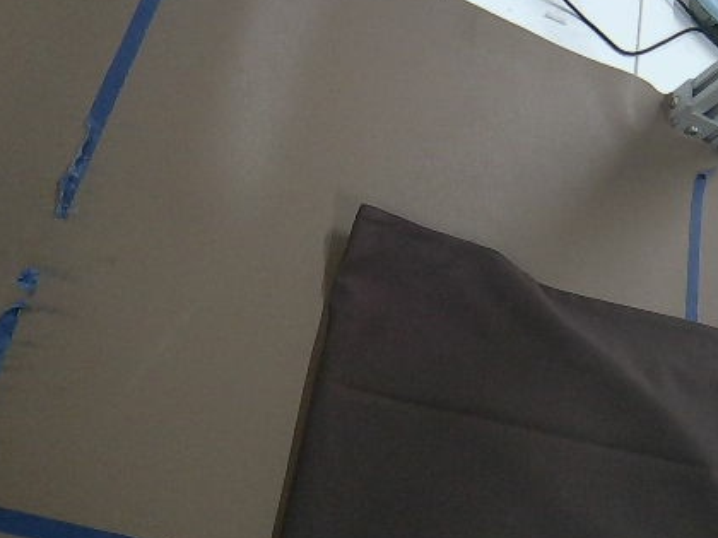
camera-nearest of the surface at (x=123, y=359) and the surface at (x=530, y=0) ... surface at (x=123, y=359)
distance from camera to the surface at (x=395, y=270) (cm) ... 47
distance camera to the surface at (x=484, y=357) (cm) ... 47
